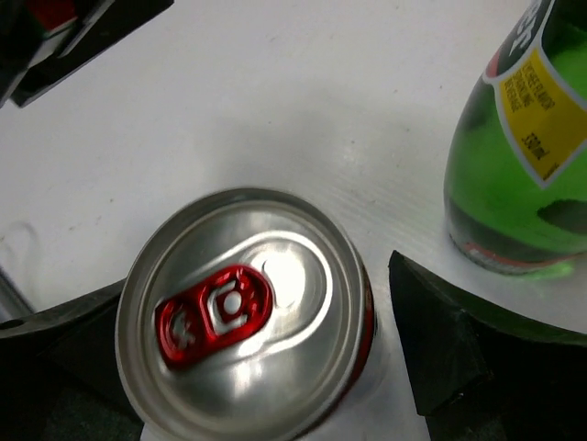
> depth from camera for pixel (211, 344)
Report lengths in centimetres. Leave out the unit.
7.2
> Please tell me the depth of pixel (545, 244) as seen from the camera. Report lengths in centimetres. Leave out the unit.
13.1
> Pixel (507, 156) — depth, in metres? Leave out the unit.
0.108
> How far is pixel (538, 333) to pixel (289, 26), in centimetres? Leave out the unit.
30.0
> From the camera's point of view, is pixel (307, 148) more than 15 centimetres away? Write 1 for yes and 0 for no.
1
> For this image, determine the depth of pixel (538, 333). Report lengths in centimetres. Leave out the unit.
6.9
